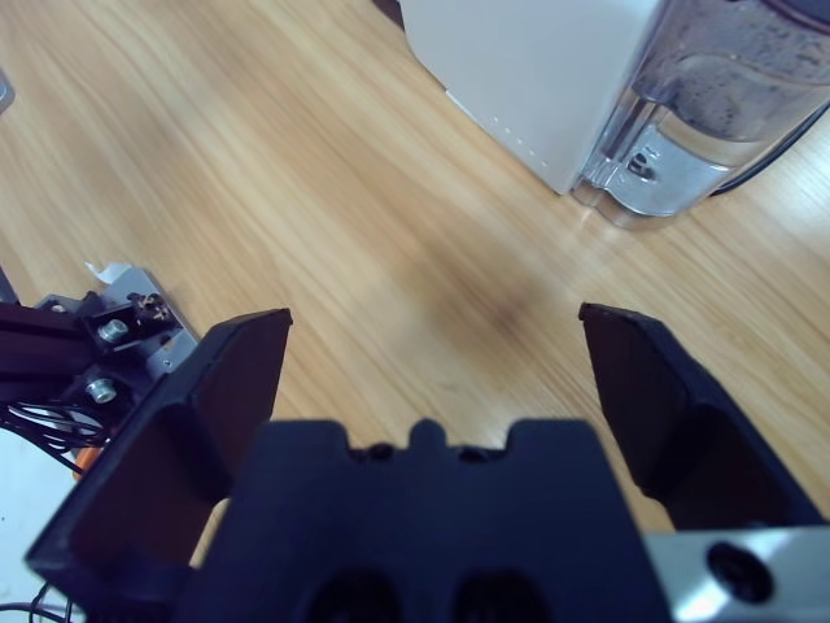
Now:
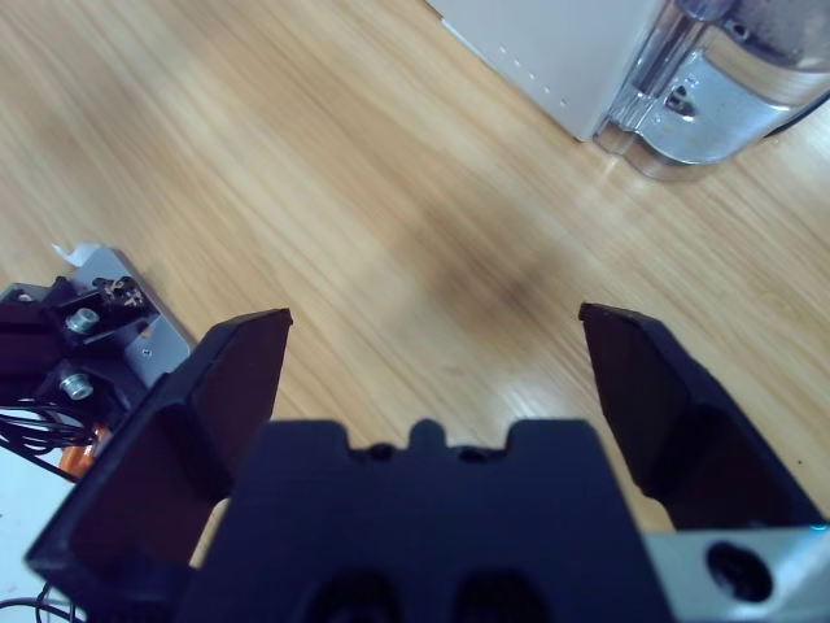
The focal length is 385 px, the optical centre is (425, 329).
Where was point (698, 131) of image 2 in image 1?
[656, 190]
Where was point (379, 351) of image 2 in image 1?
[381, 367]
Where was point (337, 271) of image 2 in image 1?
[347, 296]
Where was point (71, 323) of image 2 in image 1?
[103, 332]
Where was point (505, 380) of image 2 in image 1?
[494, 397]
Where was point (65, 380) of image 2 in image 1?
[91, 384]
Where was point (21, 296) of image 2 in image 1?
[54, 307]
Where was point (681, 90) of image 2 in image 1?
[640, 157]
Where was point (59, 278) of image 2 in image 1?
[90, 292]
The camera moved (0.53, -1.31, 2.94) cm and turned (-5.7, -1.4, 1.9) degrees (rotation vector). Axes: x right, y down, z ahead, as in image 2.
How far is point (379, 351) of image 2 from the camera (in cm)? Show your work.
Match in image 1: (381, 367)
Lens distortion: small
Corrected for the turn = (381, 367) rotated by (5.7, 1.4, -1.9) degrees = (391, 330)
Shift in y = 330 - 351 = -21 px
Pixels from centre = 330 - 329 = 1 px
Depth = (focal length * move down - pixels from centre * move ahead) / shift = (385 * (-1.31) - 1 * 2.94) / (-21) = (-504.35 - 2.94) / (-21) = -507.29 / (-21) = 24.2 cm
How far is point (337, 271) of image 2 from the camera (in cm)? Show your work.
Match in image 1: (347, 296)
Lens distortion: small
Corrected for the turn = (347, 296) rotated by (5.7, 1.4, -1.9) degrees = (354, 260)
Shift in x = 354 - 337 = 17 px
Pixels from centre = 354 - 425 = -71 px
Depth = (focal length * move right - pixels from centre * move ahead) / shift = (385 * 0.53 - (-71) * 2.94) / 17 = (204.05 - (-208.74)) / 17 = 412.79 / 17 = 24.3 cm
